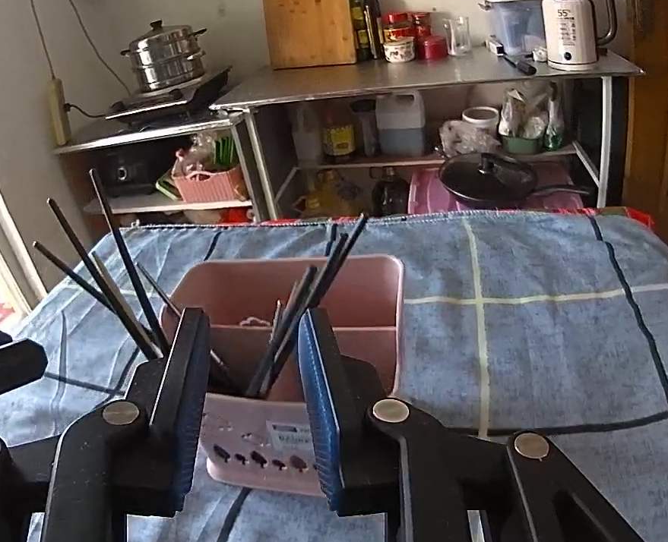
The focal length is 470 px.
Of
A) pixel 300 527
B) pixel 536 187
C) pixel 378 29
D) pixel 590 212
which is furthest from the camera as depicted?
pixel 378 29

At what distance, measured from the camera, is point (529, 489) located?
0.223 ft

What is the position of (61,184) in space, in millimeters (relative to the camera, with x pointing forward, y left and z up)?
(1434, 960, 291)

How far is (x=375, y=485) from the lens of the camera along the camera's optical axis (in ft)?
0.246

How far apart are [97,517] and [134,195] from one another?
164.5cm

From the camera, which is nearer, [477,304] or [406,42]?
[477,304]

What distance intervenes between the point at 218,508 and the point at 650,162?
145.6 centimetres

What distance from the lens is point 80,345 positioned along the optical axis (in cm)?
46.9

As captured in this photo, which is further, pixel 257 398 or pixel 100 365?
pixel 100 365

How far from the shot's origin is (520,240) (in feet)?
1.678

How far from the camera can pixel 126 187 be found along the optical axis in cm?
153.7

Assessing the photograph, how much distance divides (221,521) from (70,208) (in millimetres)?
1532

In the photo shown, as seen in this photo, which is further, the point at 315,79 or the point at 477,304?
the point at 315,79

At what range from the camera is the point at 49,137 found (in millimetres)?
1349

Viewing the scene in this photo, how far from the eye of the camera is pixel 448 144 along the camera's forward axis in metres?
1.471

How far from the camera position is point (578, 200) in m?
1.252

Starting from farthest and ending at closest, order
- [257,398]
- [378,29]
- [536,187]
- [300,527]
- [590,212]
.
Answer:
1. [378,29]
2. [536,187]
3. [590,212]
4. [300,527]
5. [257,398]

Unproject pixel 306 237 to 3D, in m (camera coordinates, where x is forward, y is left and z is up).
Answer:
(0.594, 0.035, 0.042)

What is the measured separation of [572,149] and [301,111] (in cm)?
93.5

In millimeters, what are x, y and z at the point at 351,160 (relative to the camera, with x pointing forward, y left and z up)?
(1583, -65, 377)

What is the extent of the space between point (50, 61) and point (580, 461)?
1.758 metres

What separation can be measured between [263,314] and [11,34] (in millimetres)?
1485

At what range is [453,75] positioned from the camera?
3.735ft
